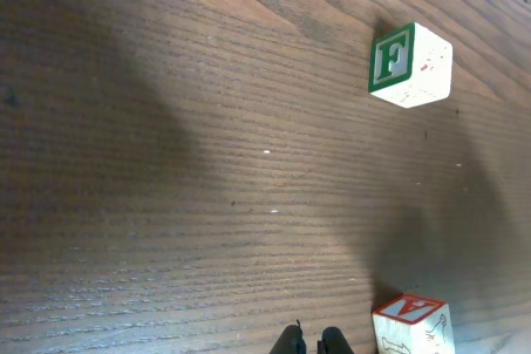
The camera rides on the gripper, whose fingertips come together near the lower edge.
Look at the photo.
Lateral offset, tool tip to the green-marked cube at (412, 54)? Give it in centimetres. 4.9 cm to the right
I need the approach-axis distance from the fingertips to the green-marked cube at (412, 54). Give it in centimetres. 12.7 cm
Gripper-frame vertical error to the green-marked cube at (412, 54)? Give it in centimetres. 6.0 cm up
